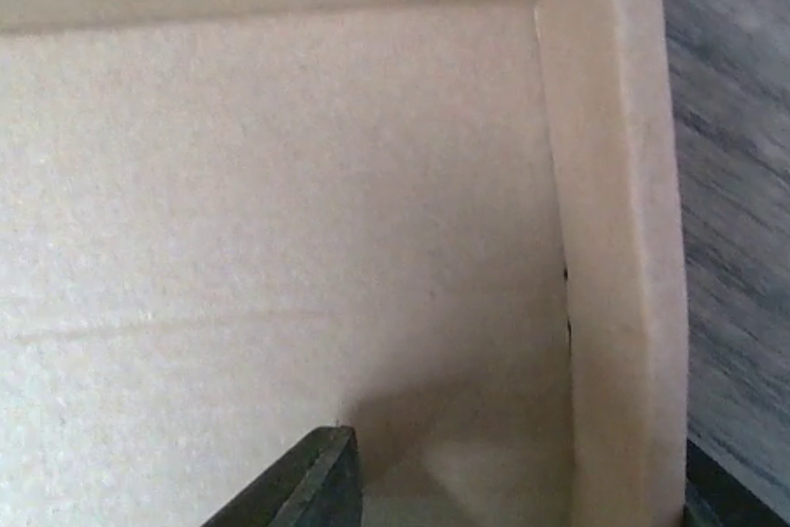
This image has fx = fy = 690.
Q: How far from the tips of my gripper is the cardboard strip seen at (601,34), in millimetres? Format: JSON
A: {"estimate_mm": 60}
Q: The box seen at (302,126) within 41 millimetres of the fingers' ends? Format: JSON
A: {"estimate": false}
